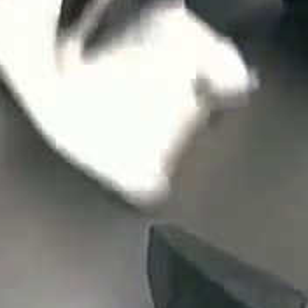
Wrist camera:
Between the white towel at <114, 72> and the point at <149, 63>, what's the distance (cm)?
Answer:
2.3 centimetres
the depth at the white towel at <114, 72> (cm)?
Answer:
37.4 centimetres
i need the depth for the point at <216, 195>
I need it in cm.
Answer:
37.2 centimetres
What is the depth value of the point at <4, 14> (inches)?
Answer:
14.9 inches
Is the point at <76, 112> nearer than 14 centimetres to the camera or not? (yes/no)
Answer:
no
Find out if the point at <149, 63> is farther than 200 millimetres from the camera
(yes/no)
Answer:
yes
